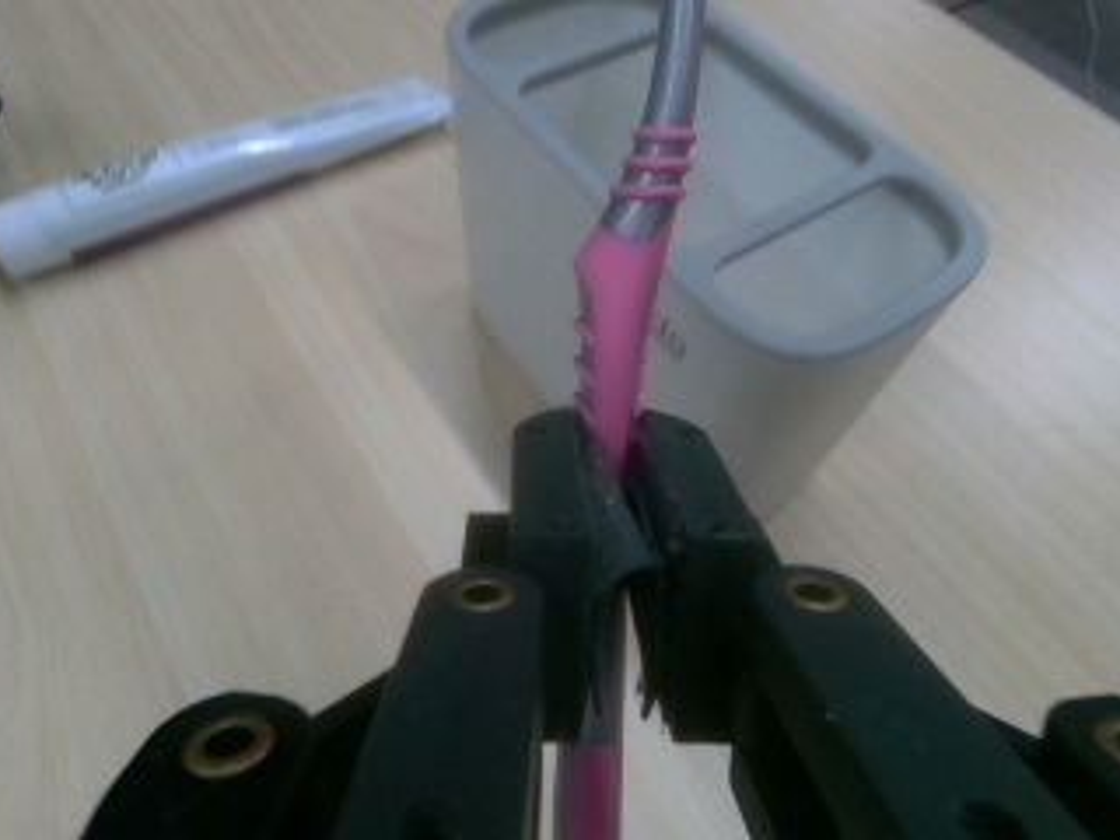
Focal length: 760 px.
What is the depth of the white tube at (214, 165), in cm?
30.4
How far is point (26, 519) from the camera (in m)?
0.251
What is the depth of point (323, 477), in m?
0.264
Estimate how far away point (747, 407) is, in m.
0.180
